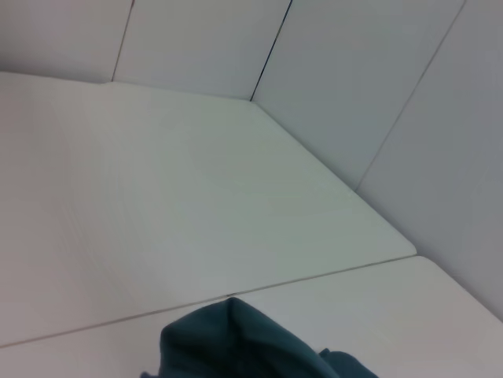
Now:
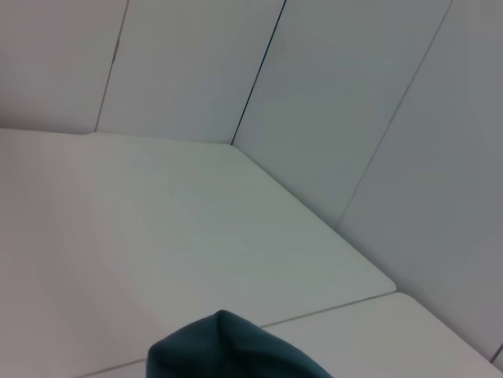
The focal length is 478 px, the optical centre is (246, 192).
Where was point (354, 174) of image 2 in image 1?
[378, 134]
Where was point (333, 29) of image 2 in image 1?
out of view
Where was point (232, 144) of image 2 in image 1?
[251, 100]
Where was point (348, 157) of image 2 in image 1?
[373, 116]
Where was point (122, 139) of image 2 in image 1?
[140, 90]
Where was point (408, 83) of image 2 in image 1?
[442, 38]
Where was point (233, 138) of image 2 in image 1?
[253, 94]
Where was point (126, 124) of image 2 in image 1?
[144, 74]
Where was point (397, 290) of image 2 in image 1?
[417, 253]
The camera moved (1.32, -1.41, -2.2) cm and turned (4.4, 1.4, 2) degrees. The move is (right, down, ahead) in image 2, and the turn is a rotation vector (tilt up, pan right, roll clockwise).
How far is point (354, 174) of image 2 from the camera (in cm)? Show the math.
In image 1: (378, 134)
Lens distortion: small
Without the rotation = (378, 134) rotated by (-4.4, -1.4, -2) degrees = (363, 167)
Disparity in x = 363 - 354 = 9 px, too small to triangulate
Depth: about 101.4 cm
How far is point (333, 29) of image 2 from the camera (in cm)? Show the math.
In image 1: out of view, so can't triangulate
Depth: about 104.1 cm
